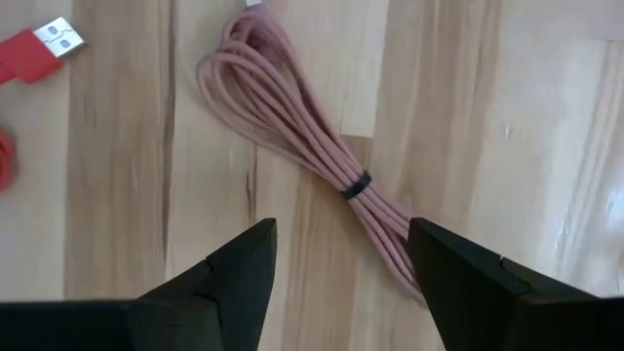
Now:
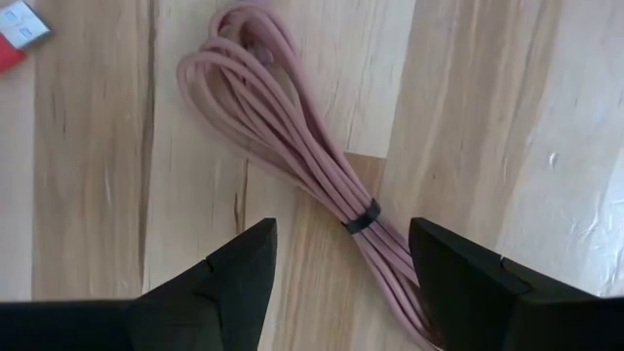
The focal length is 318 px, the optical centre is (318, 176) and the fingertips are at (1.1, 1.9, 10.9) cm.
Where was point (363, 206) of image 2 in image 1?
[358, 176]
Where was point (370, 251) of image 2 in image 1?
[364, 212]
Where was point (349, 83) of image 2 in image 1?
[339, 76]
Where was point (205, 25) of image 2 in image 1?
[218, 31]
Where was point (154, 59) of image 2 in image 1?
[175, 62]
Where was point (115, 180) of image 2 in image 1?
[141, 167]
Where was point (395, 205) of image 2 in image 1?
[383, 173]
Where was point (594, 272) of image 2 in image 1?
[551, 224]
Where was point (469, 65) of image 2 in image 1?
[435, 58]
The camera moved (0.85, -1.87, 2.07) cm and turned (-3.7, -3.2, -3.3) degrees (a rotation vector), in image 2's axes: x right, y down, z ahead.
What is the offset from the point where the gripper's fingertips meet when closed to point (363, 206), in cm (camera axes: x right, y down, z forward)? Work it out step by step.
Same point in image 1: (358, 176)
Lens distortion: small
With the camera's turn undone = (358, 176) rotated by (3.7, 3.2, 3.3) degrees = (377, 158)
Shift in y = 158 − 206 = -48 px
Pixels from centre = 158 − 176 = -18 px
Depth = (focal length × move down − pixels from centre × move ahead) / shift = (318 × (-1.87) − (-18) × 2.07) / (-48) = (-594.66 − (-37.26)) / (-48) = -557.4 / (-48) = 11.6 cm
Right of the camera = (x − centre x) × depth / focal length = (363 − 318) × 11.6 / 318 = 1.6 cm
Down from the camera = (y − centre y) × depth / focal length = (206 − 176) × 11.6 / 318 = 1.1 cm
From the fingertips = (right, down, depth) − fingertips = (1.6, 1.1, 11.6) − (1.1, 1.9, 10.9) = (0.5, -0.8, 0.7) cm
Between the fingers? maybe
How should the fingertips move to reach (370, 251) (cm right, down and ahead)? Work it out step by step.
Same point in image 1: (364, 212)
Lens distortion: small
With the camera's turn undone = (364, 212) rotated by (3.7, 3.2, 3.3) degrees = (380, 195)
Shift in y = 195 − 251 = -56 px
Pixels from centre = 195 − 176 = 19 px
Depth = (focal length × move down − pixels from centre × move ahead) / shift = (318 × (-1.87) − 19 × 2.07) / (-56) = (-594.66 − 39.33) / (-56) = -633.99 / (-56) = 11.3 cm
Right of the camera = (x − centre x) × depth / focal length = (370 − 318) × 11.3 / 318 = 1.8 cm
Down from the camera = (y − centre y) × depth / focal length = (251 − 176) × 11.3 / 318 = 2.7 cm
From the fingertips = (right, down, depth) − fingertips = (1.8, 2.7, 11.3) − (1.1, 1.9, 10.9) = (0.7, 0.8, 0.4) cm
Between the fingers? yes
